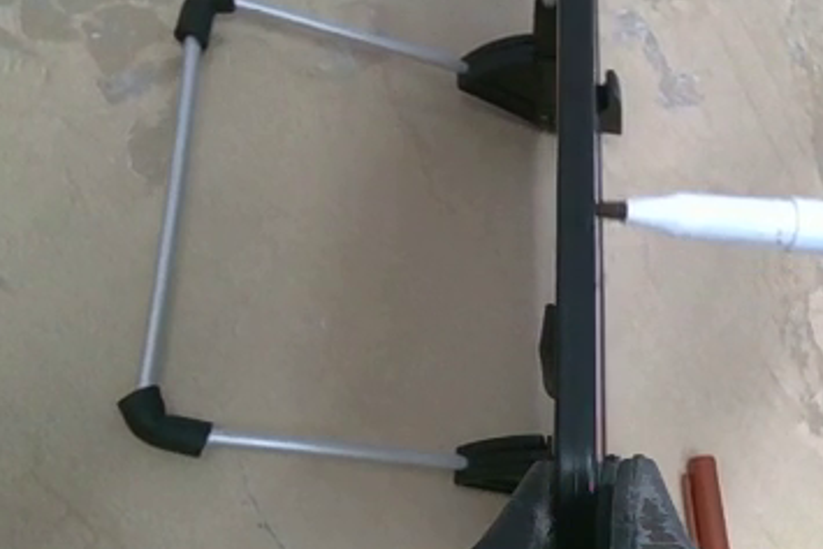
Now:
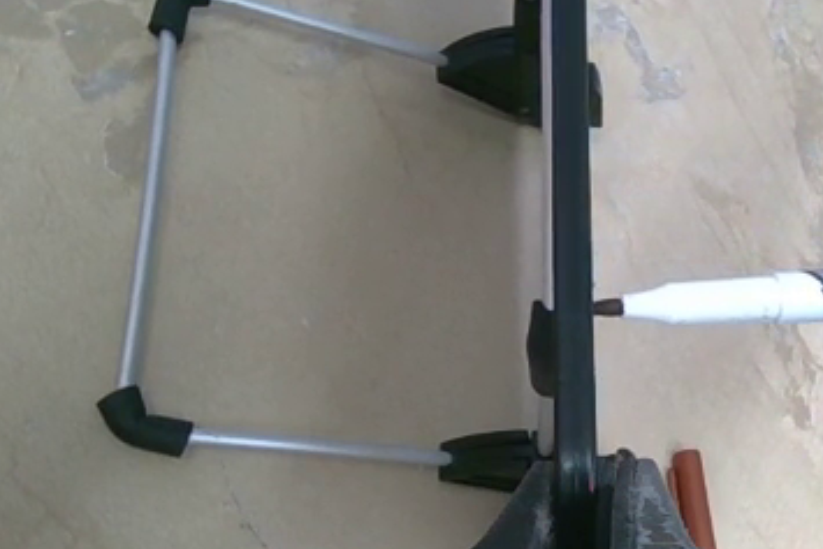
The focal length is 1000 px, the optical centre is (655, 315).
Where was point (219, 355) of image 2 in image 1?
[238, 356]
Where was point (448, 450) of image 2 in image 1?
[464, 454]
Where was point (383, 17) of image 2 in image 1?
[404, 22]
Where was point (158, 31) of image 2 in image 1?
[183, 36]
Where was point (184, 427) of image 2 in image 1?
[203, 427]
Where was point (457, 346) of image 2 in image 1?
[474, 349]
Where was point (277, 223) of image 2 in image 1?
[297, 226]
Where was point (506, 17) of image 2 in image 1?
[526, 24]
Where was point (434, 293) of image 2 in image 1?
[452, 296]
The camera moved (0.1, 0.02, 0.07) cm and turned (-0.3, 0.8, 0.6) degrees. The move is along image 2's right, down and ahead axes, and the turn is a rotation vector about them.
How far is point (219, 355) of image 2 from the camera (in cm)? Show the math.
In image 1: (238, 356)
Lens distortion: small
Corrected for the turn = (238, 356) rotated by (0.3, -0.8, -0.6) degrees = (222, 355)
Shift in x = 222 - 219 = 3 px, too small to triangulate
Depth by eye ≈ 29.8 cm
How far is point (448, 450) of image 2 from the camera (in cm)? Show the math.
In image 1: (464, 454)
Lens distortion: small
Corrected for the turn = (464, 454) rotated by (0.3, -0.8, -0.6) degrees = (451, 451)
Shift in x = 451 - 448 = 3 px, too small to triangulate
Depth by eye ≈ 33.4 cm
